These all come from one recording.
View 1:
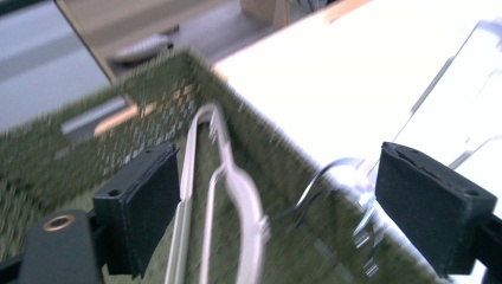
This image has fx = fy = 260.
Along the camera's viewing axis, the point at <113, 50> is 50 inches out.
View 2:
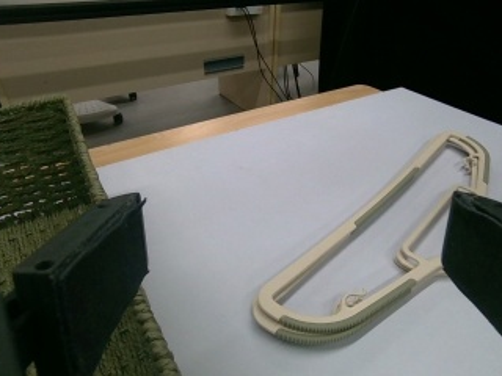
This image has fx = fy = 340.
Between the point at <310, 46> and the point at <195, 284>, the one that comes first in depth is the point at <195, 284>.
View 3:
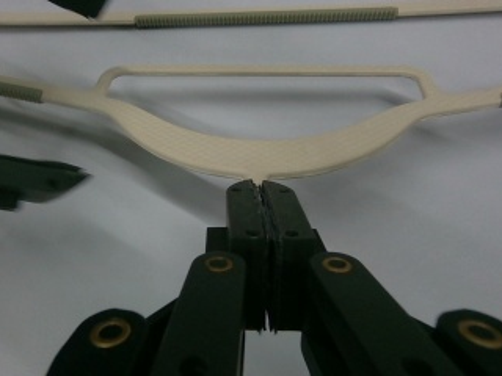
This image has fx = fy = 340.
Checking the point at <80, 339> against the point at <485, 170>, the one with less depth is the point at <80, 339>.
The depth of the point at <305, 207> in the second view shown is 15 inches.
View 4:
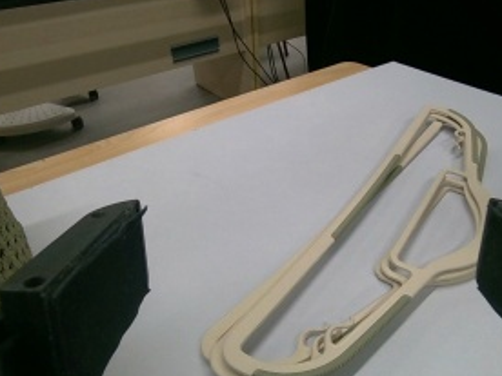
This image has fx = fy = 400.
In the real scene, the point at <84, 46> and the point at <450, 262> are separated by 55 inches, point to point.
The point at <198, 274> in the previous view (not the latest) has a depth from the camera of 3 inches.
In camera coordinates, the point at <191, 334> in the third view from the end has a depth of 10 inches.
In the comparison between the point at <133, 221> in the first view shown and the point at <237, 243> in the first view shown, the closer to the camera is the point at <133, 221> in the first view shown.
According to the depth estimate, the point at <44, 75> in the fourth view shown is 53 inches from the camera.
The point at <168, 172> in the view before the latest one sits 6 inches from the camera.
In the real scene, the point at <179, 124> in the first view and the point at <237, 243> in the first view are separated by 8 inches, point to point.
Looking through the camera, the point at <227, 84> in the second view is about 84 inches away.
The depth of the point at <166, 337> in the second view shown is 10 inches.
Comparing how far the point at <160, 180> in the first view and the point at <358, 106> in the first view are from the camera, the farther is the point at <358, 106> in the first view.
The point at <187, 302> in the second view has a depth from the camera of 11 inches.
